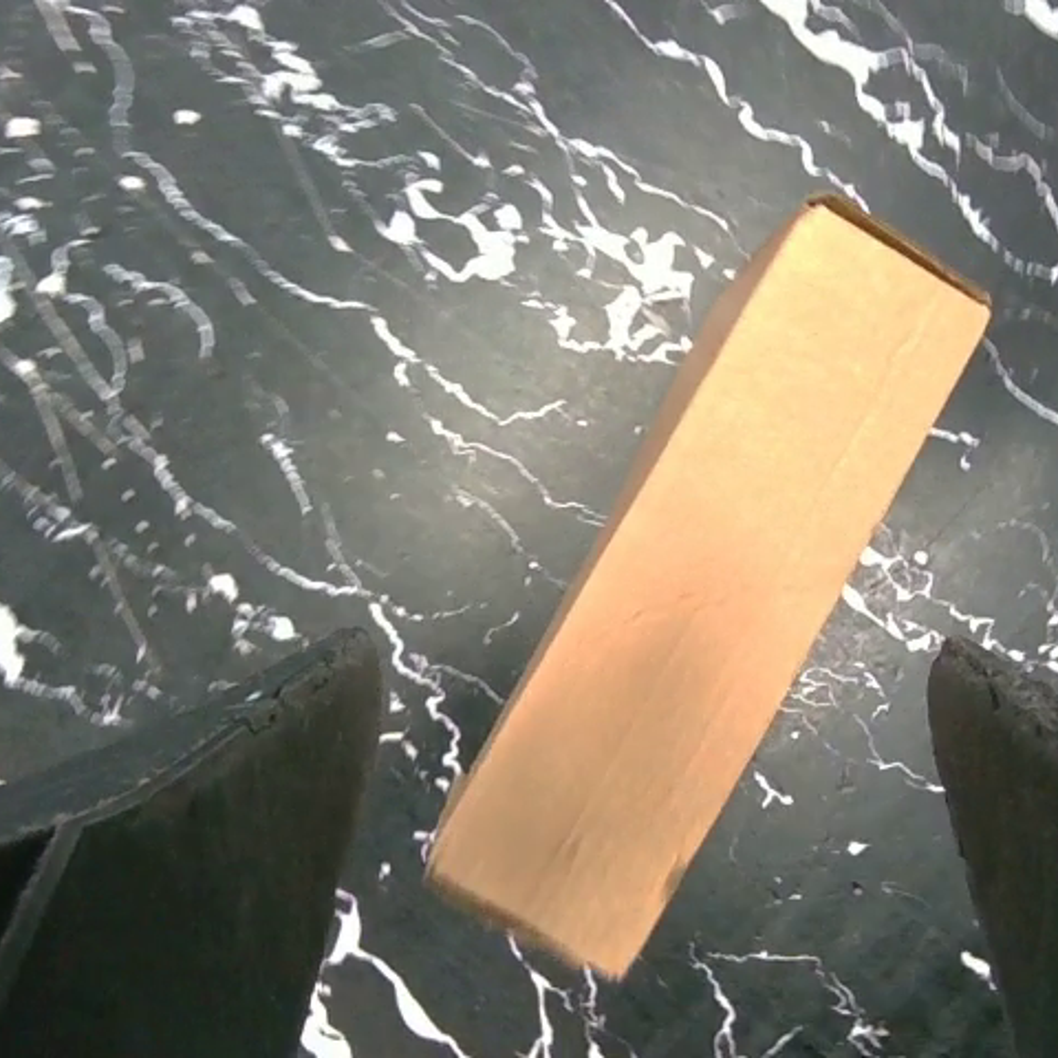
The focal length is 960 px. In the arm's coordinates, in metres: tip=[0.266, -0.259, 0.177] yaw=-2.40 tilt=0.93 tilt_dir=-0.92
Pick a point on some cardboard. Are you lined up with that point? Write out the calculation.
Cardboard: pixel (845, 325)
Where the gripper would land, going straight down: (622, 631)
Gap right in the picture ≈ 0.051 m
Gap up in the picture ≈ 0.071 m
Picture right, in the arm's axes = (cos(yaw), sin(yaw)) = (cos(-2.40), sin(-2.40)) = (-0.737, -0.675)
Picture up, in the arm's axes = (-sin(yaw), cos(yaw)) = (0.675, -0.737)
Move = gap right × picture right + gap up × picture up = 0.051 × (-0.737, -0.675) + 0.071 × (0.675, -0.737) = (0.010, -0.087) m
New position = tip + move = (0.266, -0.259) + (0.010, -0.087) = (0.276, -0.346) m
Length of the move = √(0.010² + (-0.087)²) = 0.088 m
Lined up (within 0.02 m)? 0.088 ≥ 0.02, so no
